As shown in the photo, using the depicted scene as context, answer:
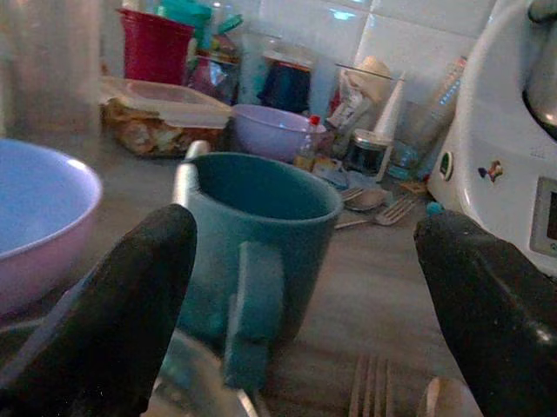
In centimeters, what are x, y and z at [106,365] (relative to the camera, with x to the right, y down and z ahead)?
(-2.9, 2.7, 5.9)

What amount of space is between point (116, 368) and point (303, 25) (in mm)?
674

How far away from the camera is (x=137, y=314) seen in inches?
2.53

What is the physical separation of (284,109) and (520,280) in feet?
1.946

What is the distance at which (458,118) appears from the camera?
0.417m

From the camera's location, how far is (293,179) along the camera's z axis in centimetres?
21.8

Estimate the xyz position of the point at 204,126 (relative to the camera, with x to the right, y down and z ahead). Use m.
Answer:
(-0.088, -0.093, 0.418)

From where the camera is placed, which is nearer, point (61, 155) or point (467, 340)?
point (467, 340)

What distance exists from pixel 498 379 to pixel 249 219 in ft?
0.318

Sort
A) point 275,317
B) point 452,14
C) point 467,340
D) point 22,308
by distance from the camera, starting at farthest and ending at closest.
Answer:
point 452,14, point 22,308, point 275,317, point 467,340

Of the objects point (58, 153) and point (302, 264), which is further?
point (58, 153)

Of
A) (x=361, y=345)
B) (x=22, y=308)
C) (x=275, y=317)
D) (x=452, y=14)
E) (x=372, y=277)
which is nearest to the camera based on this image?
(x=275, y=317)

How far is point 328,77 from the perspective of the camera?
644 millimetres

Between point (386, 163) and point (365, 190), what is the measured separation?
13.8 centimetres

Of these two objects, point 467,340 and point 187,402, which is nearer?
point 467,340

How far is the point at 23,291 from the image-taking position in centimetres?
14.2

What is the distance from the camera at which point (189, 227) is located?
8.9 cm

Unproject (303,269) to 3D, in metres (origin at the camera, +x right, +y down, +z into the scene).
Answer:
(0.011, 0.030, 0.161)

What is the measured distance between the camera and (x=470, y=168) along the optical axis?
38.7 centimetres

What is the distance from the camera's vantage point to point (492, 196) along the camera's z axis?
361 millimetres

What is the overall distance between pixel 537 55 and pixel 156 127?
1.473 feet

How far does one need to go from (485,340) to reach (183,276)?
0.219 ft

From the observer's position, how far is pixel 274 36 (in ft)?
2.084
